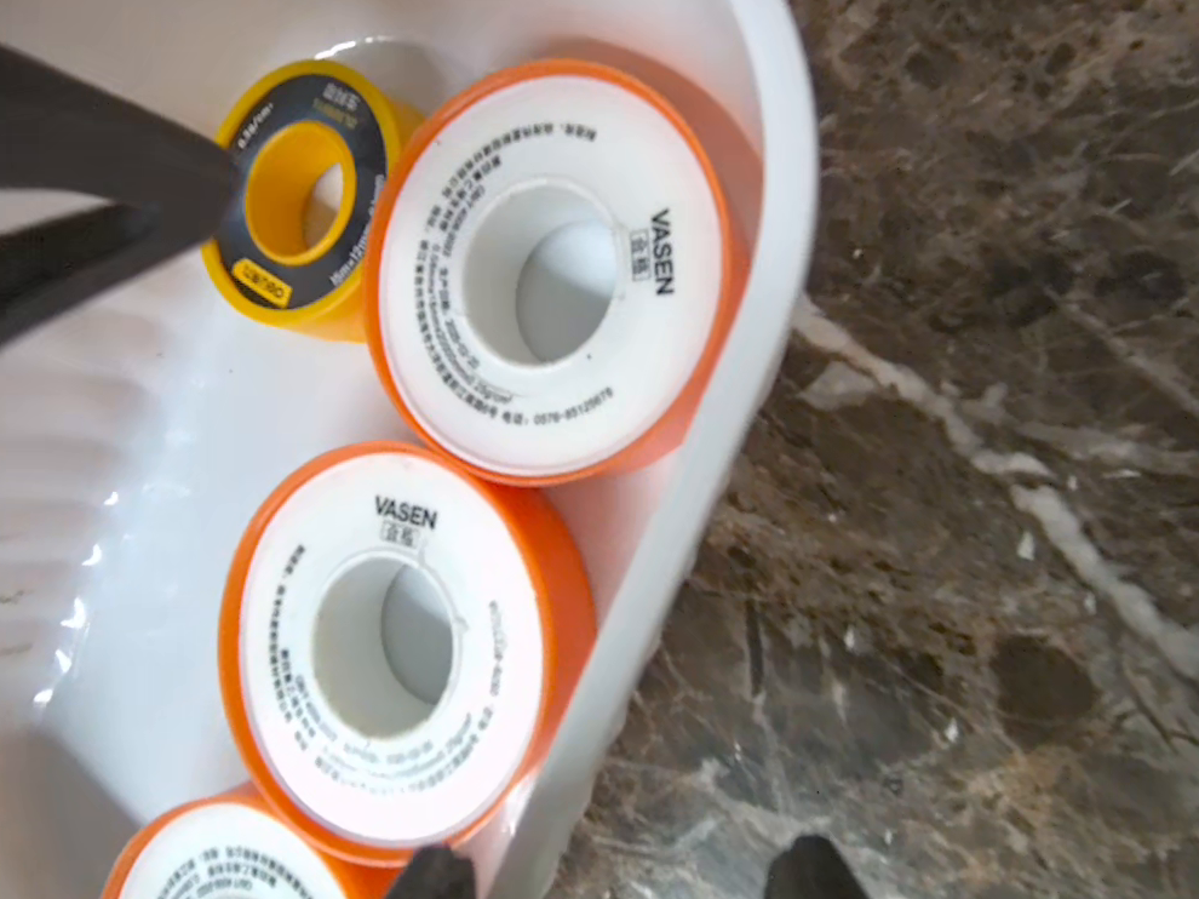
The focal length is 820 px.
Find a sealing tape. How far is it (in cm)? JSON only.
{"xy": [403, 597], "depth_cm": 16.5}
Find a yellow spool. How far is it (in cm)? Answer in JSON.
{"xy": [315, 124], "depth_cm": 17.4}
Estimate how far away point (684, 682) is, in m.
0.16
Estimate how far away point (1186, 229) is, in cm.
13.8
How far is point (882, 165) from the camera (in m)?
0.15
